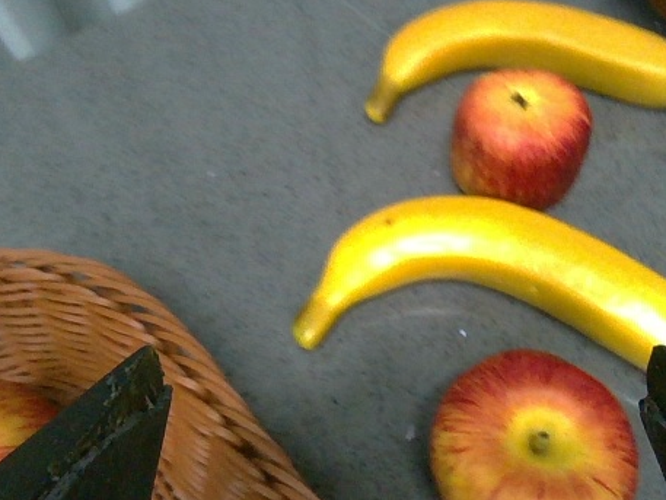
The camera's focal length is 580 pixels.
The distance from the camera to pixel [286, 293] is 297 mm.
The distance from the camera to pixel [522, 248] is 255 mm.
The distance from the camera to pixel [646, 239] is 288 mm.
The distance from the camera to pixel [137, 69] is 410 mm.
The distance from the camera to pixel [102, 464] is 81 mm.
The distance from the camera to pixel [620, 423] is 192 mm.
